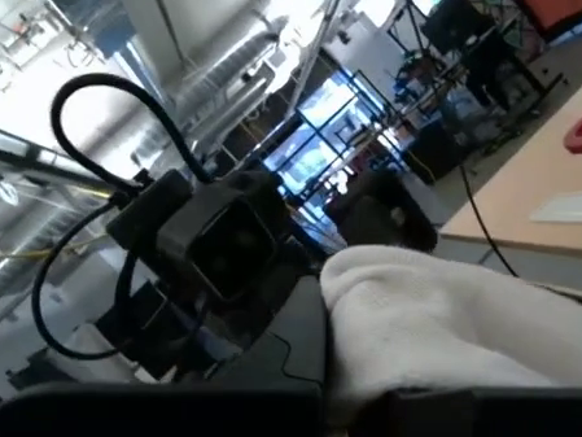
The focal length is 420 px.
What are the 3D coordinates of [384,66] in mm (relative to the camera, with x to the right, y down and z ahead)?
(1169, -1898, 5285)

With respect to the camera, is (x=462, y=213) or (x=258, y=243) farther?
(x=462, y=213)

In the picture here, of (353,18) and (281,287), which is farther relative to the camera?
(353,18)

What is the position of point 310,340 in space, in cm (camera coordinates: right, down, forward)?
(0.3, 2.0, 7.1)

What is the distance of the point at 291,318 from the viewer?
8.0 cm

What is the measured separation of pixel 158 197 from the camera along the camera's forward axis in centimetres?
27.1

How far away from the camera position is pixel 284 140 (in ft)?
17.26

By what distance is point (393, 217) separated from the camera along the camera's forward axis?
25.5cm

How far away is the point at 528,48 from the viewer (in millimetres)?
4431

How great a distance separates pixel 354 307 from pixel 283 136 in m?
5.28

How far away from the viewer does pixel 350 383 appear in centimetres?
7.3

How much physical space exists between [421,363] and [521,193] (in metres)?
1.19

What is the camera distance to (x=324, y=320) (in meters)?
0.08

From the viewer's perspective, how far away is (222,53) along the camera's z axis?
198.91 inches

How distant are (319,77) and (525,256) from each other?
4870 millimetres

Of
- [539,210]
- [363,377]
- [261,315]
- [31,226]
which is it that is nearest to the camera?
[363,377]

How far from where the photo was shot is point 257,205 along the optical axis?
239 millimetres

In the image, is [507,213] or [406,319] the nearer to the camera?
[406,319]

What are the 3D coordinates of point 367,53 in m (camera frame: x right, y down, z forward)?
(0.962, -2.068, 5.303)

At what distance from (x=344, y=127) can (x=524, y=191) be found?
4309mm

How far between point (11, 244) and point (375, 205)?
506.2cm

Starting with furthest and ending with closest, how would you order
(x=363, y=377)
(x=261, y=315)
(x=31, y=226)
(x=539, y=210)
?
1. (x=31, y=226)
2. (x=539, y=210)
3. (x=261, y=315)
4. (x=363, y=377)
